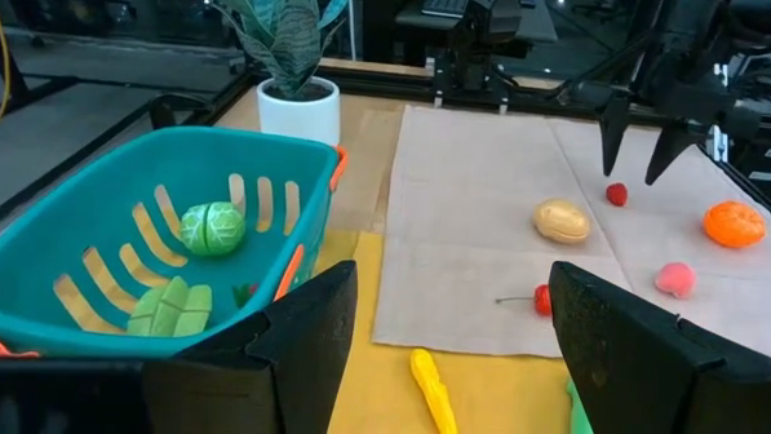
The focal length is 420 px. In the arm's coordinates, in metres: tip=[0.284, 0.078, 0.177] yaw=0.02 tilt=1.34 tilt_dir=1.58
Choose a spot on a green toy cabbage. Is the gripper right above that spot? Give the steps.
Green toy cabbage: pixel (211, 227)
Going straight down, the gripper lands: below the picture
Offset right in the picture ≈ -0.167 m
Offset up in the picture ≈ 0.193 m
Picture right, in the arm's axes = (cos(yaw), sin(yaw)) = (cos(0.02), sin(0.02)) = (1.000, 0.020)
Picture up, in the arm's axes = (-sin(yaw), cos(yaw)) = (-0.020, 1.000)
Move = offset right · picture right + offset up · picture up = -0.167 · (1.000, 0.020) + 0.193 · (-0.020, 1.000) = (-0.171, 0.190) m
New position = tip + move = (0.284, 0.078) + (-0.171, 0.190) = (0.113, 0.268) m
Length of the move = √((-0.171)² + 0.190²) = 0.256 m
Lined up (within 0.02 m)? 0.256 ≥ 0.02, so no
